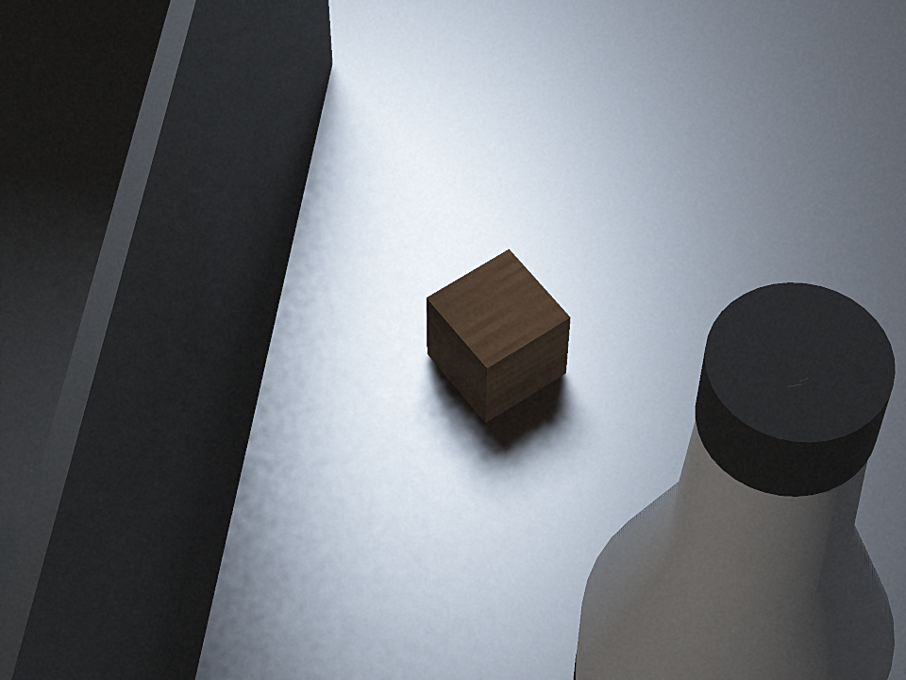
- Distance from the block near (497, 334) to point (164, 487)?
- 12.6cm
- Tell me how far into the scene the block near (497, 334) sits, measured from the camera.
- 60.7cm
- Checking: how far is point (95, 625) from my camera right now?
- 45.9cm
